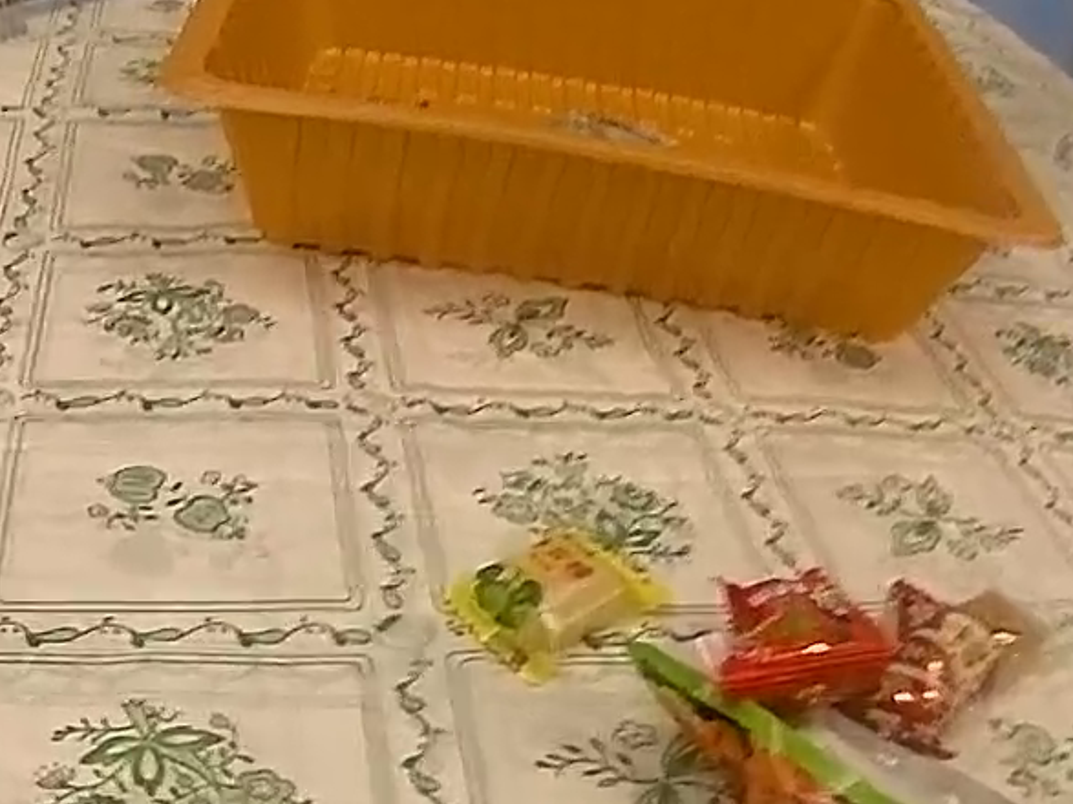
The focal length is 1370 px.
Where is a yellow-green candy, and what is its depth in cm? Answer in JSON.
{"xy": [558, 594], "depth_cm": 30.1}
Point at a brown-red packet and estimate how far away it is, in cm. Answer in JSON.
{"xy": [944, 649], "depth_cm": 29.0}
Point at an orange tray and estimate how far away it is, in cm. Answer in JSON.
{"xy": [631, 203], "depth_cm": 38.5}
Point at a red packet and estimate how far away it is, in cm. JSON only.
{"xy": [796, 634], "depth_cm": 28.9}
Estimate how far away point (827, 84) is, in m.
0.518
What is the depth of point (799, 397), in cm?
39.0
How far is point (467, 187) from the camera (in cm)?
39.0
